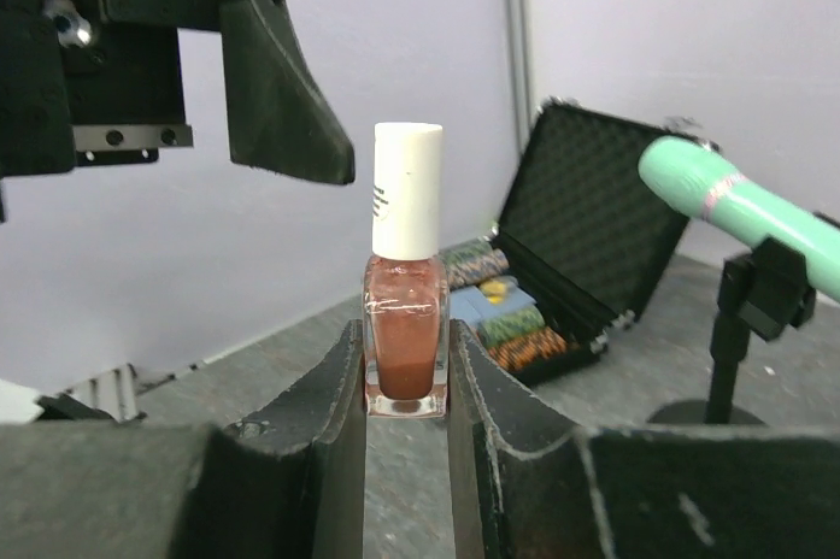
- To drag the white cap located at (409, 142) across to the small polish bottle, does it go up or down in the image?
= down
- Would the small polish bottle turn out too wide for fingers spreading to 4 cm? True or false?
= false
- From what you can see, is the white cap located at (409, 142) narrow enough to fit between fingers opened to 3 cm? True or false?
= true
